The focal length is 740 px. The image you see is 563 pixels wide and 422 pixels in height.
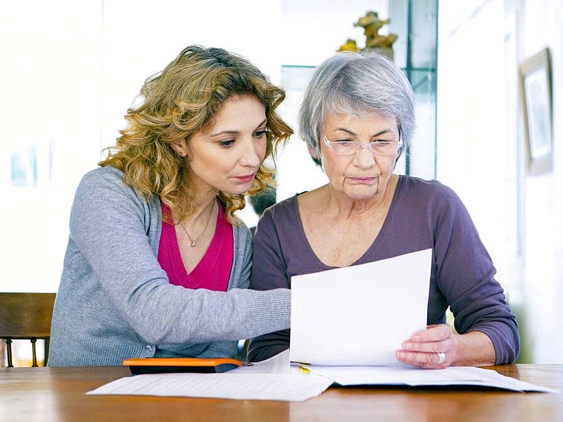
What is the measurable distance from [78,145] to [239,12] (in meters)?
0.97

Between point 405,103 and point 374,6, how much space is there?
1.88 meters

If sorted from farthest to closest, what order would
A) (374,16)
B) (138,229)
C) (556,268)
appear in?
(556,268) > (374,16) > (138,229)

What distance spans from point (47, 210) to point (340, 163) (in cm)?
226

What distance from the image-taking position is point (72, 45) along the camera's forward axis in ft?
11.6

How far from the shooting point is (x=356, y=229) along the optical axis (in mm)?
1745

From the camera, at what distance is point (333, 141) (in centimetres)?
165

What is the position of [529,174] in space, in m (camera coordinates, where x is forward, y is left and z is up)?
(4.34, -1.46, 0.22)

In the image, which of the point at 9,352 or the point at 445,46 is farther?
the point at 445,46

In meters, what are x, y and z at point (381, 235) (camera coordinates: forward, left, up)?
(1.69, -0.23, -0.06)

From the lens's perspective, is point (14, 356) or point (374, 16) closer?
point (374, 16)

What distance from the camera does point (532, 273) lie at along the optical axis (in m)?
4.26

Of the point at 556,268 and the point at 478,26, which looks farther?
the point at 478,26

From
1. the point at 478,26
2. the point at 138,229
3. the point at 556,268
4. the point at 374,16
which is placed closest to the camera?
the point at 138,229

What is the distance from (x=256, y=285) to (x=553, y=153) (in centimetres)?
265

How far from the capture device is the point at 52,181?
3.54 metres

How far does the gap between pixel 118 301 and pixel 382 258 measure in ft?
2.02

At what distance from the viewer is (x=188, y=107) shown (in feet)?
5.10

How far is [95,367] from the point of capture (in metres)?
1.34

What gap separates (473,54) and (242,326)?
4044 mm

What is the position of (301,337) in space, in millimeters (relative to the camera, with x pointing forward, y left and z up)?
(1224, -33, -209)

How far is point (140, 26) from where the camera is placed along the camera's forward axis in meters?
3.39

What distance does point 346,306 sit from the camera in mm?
1190
